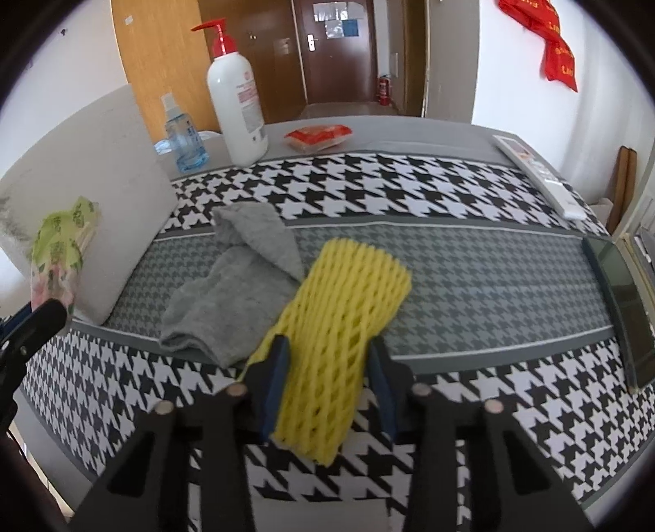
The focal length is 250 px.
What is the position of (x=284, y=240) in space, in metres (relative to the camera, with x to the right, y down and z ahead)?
(-0.030, -0.026, 0.167)

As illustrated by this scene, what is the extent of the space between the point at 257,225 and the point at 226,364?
9.5 centimetres

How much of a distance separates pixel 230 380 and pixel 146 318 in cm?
9.5

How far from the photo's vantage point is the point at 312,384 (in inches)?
4.04

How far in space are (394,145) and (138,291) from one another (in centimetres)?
32.3

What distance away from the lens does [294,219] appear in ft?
0.661

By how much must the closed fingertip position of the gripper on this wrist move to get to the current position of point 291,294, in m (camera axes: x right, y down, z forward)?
(-0.023, -0.027, 0.022)

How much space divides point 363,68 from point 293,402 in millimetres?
3843

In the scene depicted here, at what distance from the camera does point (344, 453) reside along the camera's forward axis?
0.322 feet

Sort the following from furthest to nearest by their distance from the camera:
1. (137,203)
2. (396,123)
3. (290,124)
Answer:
1. (290,124)
2. (396,123)
3. (137,203)

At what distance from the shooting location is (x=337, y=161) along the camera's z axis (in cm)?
25.7

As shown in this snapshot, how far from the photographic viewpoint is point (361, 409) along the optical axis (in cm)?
11.1

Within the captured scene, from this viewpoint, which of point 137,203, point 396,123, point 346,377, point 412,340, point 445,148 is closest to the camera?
point 346,377

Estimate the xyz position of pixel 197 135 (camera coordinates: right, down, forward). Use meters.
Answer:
(-0.190, -0.208, 0.284)

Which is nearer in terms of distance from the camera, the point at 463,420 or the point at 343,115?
the point at 463,420

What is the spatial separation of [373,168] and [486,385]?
0.727ft

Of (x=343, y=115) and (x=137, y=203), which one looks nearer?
(x=137, y=203)

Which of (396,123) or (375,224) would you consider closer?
(375,224)

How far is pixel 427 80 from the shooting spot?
51.72 inches

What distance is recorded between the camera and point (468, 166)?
241mm

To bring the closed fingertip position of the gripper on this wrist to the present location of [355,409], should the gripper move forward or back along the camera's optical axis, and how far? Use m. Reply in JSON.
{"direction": "back", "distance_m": 0.026}

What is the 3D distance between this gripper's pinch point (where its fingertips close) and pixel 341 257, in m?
0.049

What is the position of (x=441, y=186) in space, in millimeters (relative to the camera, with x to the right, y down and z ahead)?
(111, -89, 215)

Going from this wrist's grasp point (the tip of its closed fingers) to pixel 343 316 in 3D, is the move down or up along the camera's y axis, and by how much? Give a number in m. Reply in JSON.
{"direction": "up", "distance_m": 0.018}

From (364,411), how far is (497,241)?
0.162 metres

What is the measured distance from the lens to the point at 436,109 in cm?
131.2

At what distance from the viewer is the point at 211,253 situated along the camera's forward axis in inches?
7.40
